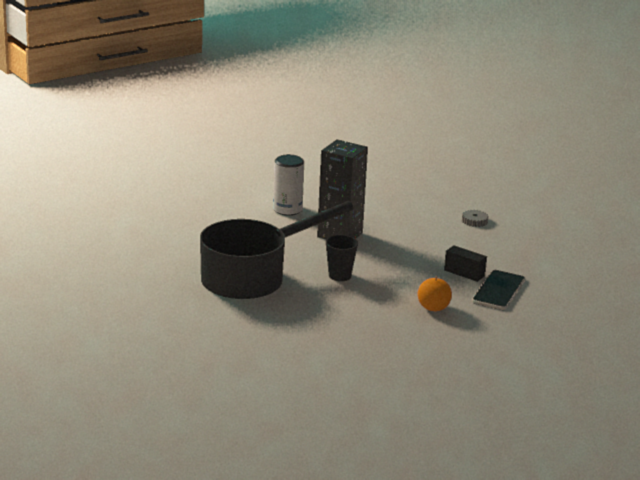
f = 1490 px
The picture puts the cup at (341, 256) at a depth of two hundred ninety-nine centimetres.
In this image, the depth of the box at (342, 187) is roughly three hundred twelve centimetres.
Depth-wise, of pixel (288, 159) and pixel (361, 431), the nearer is pixel (361, 431).
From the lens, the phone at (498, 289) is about three hundred one centimetres away.
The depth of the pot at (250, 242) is three hundred seven centimetres.
